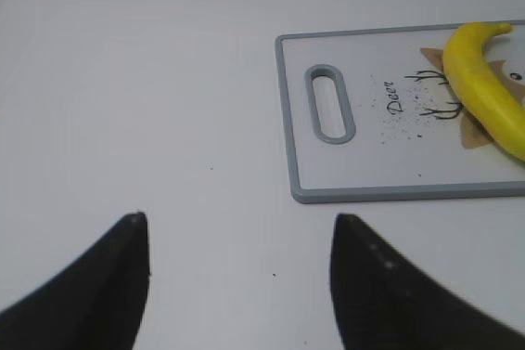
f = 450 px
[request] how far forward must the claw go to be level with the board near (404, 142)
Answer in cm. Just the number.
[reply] 29.5
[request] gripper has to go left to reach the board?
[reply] No.
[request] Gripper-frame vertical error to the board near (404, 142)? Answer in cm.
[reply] down: 9.2
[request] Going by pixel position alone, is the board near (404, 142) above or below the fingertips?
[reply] Above.
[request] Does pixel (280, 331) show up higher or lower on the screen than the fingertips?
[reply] Lower.
